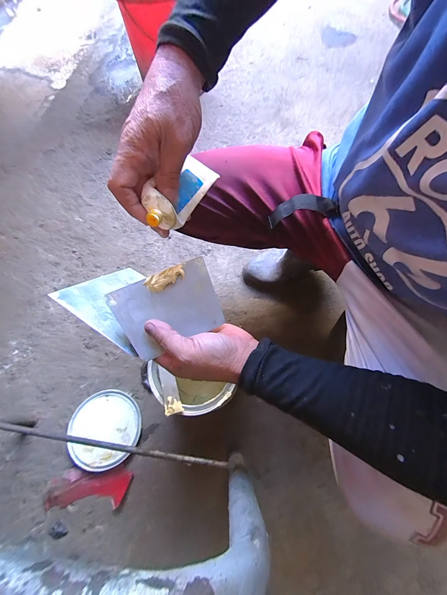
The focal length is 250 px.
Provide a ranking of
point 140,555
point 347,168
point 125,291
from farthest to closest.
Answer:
point 140,555 → point 125,291 → point 347,168

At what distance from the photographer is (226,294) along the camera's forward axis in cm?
67.3

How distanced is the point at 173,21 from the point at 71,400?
0.67 metres

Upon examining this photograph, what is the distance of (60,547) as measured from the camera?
18.82 inches

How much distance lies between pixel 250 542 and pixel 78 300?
0.978 ft

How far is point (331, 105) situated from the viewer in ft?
3.24

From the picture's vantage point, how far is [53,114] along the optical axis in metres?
1.02

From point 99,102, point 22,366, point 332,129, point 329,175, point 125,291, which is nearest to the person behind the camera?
point 125,291

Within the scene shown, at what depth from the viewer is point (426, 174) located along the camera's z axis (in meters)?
0.16

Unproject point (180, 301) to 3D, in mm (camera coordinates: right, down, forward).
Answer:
(-51, 5, 293)

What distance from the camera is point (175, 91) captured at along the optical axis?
21.2cm

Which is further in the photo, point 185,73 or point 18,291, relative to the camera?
point 18,291

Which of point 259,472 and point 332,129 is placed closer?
point 259,472

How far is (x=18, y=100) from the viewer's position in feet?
4.21

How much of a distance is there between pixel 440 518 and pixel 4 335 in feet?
2.88

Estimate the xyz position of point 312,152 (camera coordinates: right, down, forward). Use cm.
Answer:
(14.9, -24.1, 41.4)

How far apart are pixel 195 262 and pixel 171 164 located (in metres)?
0.11

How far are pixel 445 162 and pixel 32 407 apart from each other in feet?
2.58

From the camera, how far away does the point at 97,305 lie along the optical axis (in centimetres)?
31.5

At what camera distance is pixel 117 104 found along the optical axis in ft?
3.49

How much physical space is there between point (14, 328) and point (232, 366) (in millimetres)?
688

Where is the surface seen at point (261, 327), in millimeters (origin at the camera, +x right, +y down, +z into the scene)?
(95, 77, 628)

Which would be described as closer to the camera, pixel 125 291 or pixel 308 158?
pixel 125 291
